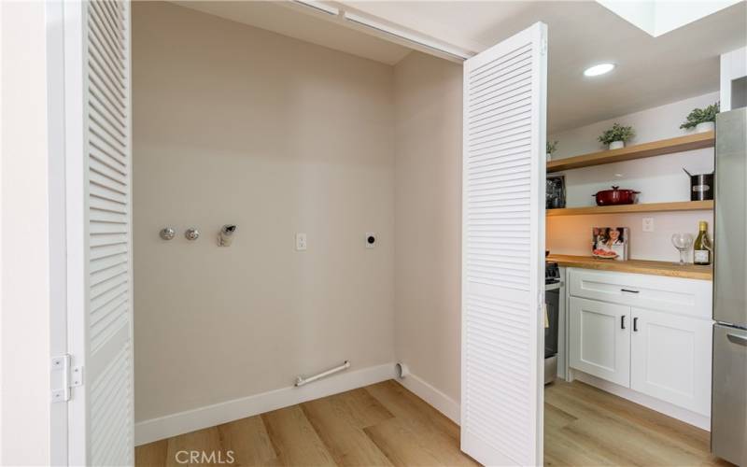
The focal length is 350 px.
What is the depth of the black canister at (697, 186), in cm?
243.4
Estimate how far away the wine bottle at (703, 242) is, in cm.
241.6
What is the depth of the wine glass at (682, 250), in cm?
255.9
